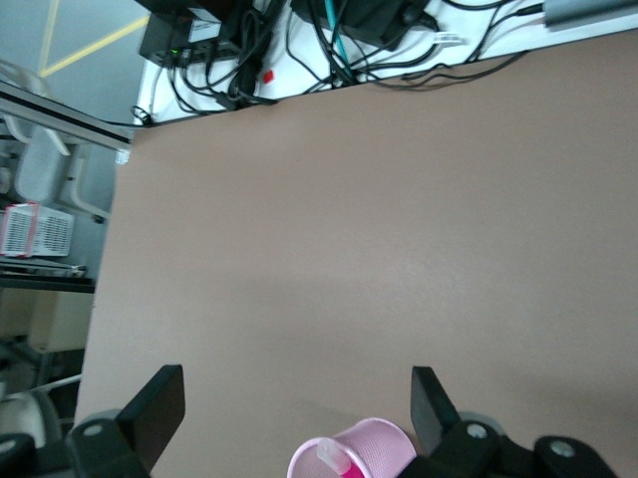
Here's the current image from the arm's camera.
viewer distance to the light pink translucent plastic cup near (361, 452) = 32 centimeters
viewer distance to the surface at (141, 328) = 66 centimeters
viewer distance to the surface at (604, 87) = 34 centimeters
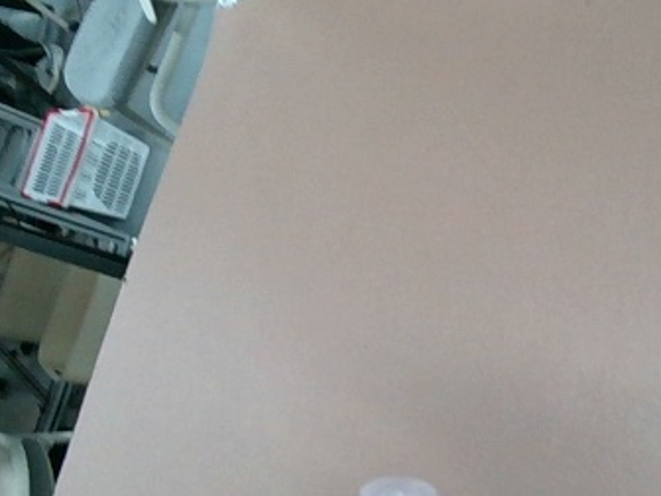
viewer distance to the surface at (221, 439) = 58 centimeters
viewer distance to the surface at (215, 365) = 62 centimeters
viewer distance to the surface at (260, 325) = 59 centimeters
